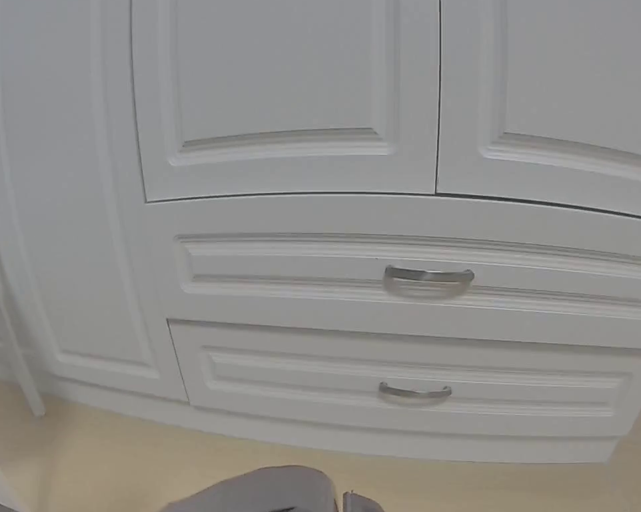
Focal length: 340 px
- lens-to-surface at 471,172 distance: 38 centimetres
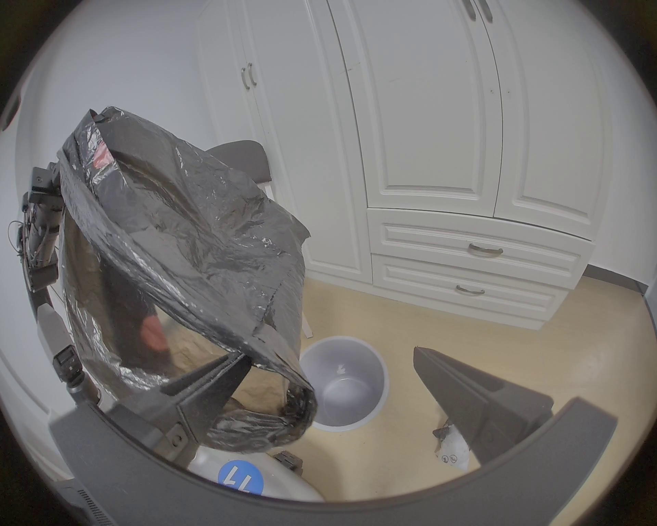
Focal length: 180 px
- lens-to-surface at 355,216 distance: 64 centimetres
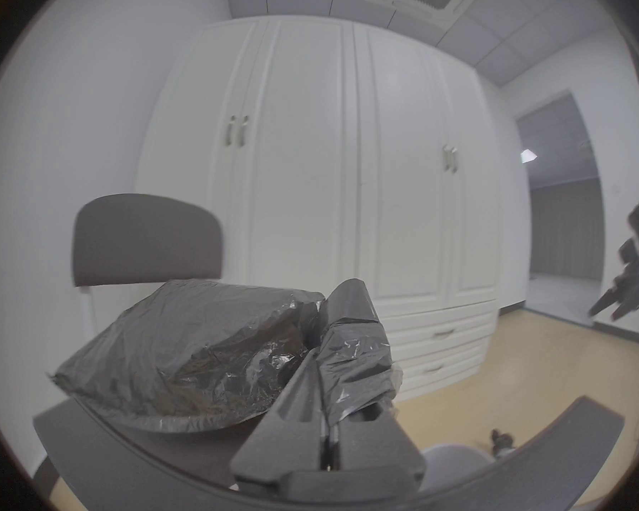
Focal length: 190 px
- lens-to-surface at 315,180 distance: 54 centimetres
